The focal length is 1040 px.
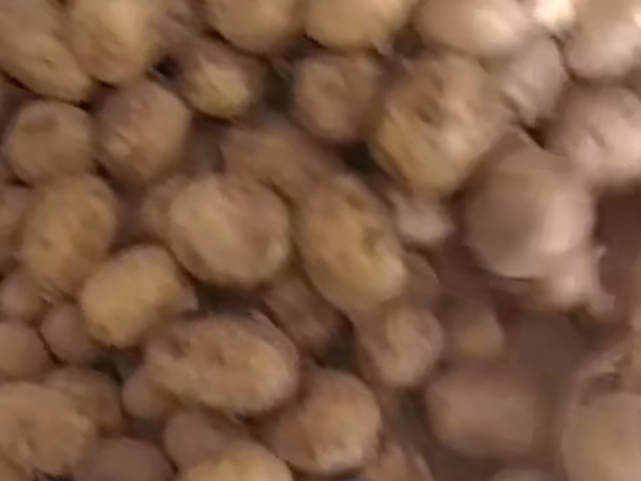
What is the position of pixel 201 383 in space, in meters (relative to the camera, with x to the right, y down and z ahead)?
(-0.060, 0.072, 0.516)

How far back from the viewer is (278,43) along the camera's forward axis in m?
0.566

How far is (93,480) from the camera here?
549mm

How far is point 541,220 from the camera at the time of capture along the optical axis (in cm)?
51.5

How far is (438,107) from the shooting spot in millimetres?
512

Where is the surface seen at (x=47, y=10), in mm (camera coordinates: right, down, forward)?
(-151, -126, 580)

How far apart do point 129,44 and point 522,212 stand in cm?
22.6

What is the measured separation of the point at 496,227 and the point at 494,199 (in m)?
0.014

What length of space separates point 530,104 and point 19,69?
0.938ft

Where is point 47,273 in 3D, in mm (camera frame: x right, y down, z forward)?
(-145, 18, 547)

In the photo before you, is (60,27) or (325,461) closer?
(325,461)

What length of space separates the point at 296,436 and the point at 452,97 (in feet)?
0.601

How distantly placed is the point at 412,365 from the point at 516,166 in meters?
0.115

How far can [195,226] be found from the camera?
0.521 meters

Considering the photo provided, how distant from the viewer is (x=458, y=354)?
0.551m

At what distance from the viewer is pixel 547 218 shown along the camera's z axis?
51.7 centimetres

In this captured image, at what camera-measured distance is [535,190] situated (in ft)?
1.699

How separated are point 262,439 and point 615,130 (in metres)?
0.250

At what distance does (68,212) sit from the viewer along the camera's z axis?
0.553 meters
